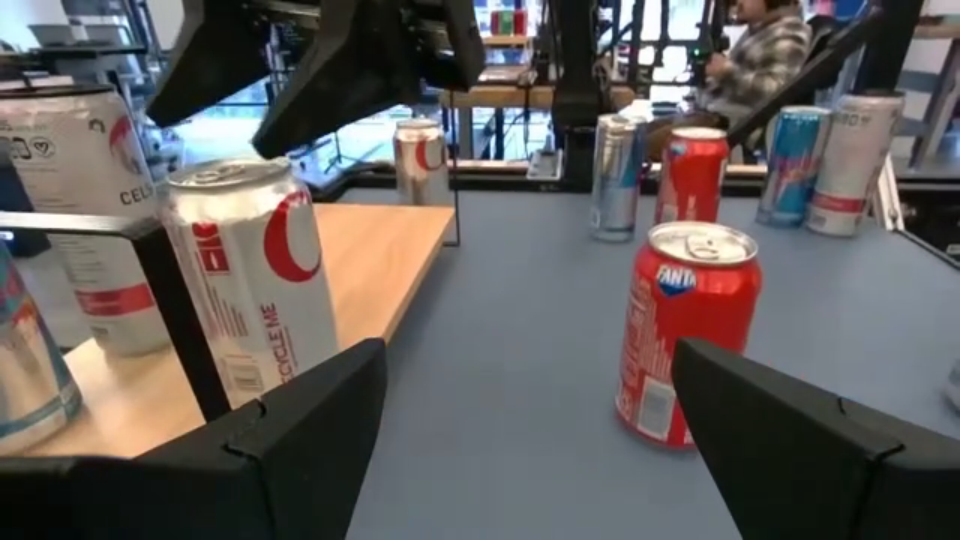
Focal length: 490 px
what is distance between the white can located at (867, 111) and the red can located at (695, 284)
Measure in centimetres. 43.6 centimetres
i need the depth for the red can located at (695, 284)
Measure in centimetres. Somewhere near 23.1 centimetres.
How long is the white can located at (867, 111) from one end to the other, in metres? I make the white can located at (867, 111) about 0.155 metres.
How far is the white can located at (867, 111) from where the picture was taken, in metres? I'd estimate 0.499 metres.
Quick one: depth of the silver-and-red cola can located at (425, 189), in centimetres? 58.4 centimetres, roughly.
